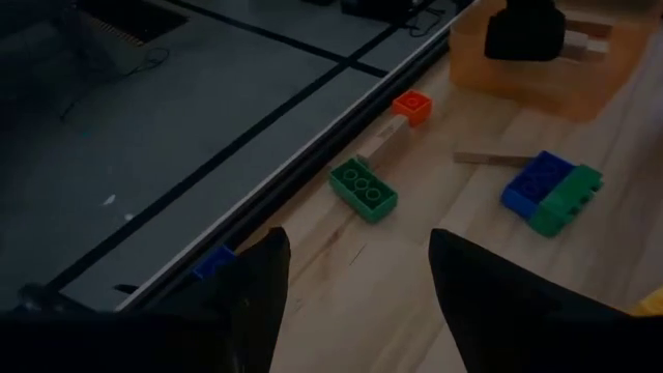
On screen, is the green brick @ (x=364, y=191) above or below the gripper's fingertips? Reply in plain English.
In the frame, the green brick @ (x=364, y=191) is above the gripper's fingertips.
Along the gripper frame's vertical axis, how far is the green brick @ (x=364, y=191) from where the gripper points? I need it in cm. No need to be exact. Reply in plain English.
The up/down offset of the green brick @ (x=364, y=191) from the tool axis, in the gripper frame, is 5 cm down.
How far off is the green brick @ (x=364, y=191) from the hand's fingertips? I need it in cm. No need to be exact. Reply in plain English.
The straight-line distance between the gripper tips and the green brick @ (x=364, y=191) is 20 cm.
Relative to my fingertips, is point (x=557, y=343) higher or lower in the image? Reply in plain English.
Point (x=557, y=343) is lower in the image.
